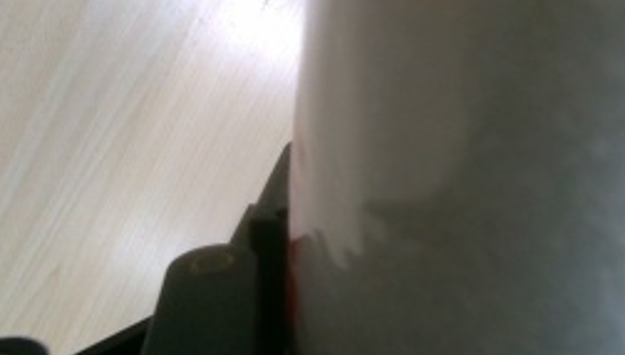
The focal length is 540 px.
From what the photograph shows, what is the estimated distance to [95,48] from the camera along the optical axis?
8.98 inches

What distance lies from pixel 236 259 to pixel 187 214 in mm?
339

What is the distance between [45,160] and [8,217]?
27 mm

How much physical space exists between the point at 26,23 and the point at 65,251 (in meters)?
0.135

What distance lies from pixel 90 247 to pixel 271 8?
0.178 metres

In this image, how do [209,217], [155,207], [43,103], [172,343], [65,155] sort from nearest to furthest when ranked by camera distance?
[172,343] → [43,103] → [65,155] → [155,207] → [209,217]

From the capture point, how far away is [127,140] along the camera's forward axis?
28.5 centimetres

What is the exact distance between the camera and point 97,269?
32.9cm

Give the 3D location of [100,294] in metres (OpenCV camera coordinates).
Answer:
(-0.125, 0.069, 0.349)

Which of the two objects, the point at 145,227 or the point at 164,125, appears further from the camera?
the point at 145,227

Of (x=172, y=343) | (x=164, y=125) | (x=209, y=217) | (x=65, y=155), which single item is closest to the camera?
(x=172, y=343)

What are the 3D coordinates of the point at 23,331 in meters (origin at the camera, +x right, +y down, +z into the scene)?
(-0.141, 0.075, 0.295)

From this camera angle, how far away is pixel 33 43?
0.653 ft

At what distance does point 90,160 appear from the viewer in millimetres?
265

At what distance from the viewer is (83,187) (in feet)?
0.894

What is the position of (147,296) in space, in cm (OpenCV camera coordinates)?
(-11.8, 8.6, 42.1)

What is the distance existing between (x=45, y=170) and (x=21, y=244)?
0.123 ft

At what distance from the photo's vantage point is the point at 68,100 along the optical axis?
230 millimetres

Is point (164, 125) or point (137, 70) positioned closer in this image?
point (137, 70)

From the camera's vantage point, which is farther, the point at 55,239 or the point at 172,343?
the point at 55,239

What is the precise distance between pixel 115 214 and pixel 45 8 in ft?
0.470

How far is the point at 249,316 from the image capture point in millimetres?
66

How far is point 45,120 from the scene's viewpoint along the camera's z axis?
226 mm
